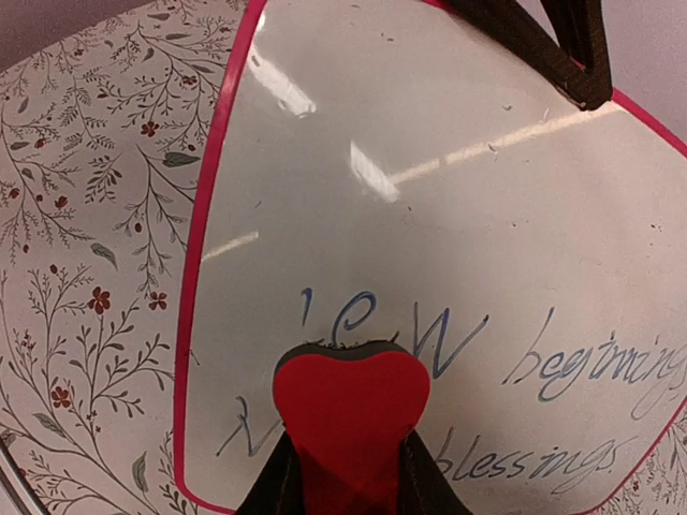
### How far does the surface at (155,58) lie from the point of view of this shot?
327 millimeters

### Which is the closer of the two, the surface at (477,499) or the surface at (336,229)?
the surface at (336,229)

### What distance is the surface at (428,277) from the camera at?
135 millimeters

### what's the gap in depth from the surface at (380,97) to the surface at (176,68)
214 millimeters

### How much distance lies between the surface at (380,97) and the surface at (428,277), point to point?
67 millimeters

